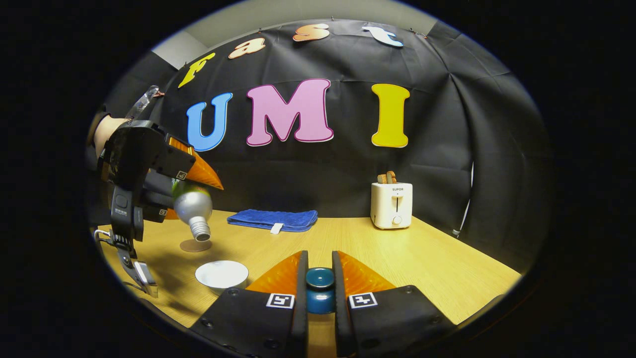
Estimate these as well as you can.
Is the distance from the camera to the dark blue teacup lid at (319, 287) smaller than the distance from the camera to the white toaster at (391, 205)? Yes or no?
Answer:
yes
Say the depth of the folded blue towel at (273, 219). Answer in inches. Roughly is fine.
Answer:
25in
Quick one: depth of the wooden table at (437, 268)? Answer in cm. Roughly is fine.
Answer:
21cm
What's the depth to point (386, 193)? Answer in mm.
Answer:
498mm
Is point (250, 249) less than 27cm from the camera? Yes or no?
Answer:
no
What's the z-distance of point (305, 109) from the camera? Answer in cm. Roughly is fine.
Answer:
62cm
